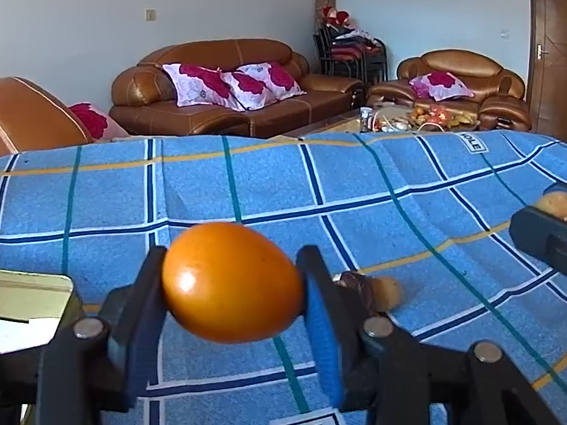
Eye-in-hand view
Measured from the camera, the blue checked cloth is 33.5 cm away.
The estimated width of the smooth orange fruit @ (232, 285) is 3.9 cm.
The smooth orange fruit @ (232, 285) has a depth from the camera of 9.3 cm.
